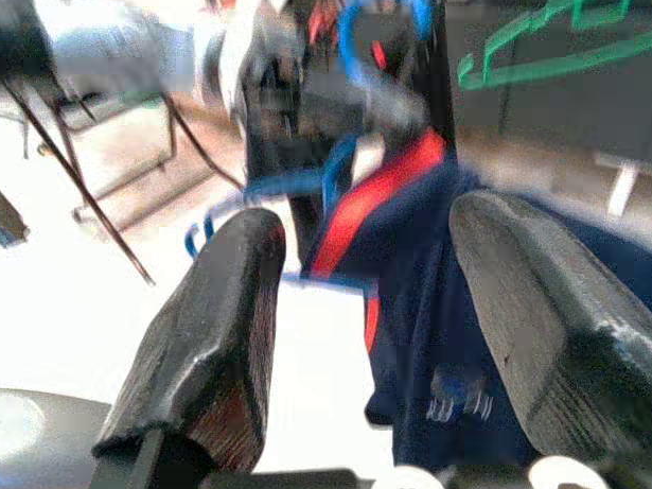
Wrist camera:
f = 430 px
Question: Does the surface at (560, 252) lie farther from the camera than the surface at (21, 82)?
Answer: No.

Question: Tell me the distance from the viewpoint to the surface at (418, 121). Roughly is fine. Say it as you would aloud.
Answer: Twenty-four centimetres.

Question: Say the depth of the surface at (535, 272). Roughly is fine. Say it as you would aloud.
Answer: Seven centimetres.

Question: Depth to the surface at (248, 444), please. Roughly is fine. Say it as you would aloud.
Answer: Seven centimetres.

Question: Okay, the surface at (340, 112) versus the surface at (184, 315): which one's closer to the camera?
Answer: The surface at (184, 315).

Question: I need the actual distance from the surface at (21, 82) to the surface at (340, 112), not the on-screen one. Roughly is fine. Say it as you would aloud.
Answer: Twenty centimetres.

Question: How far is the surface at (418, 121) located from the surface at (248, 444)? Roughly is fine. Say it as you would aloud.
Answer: Twenty-one centimetres.

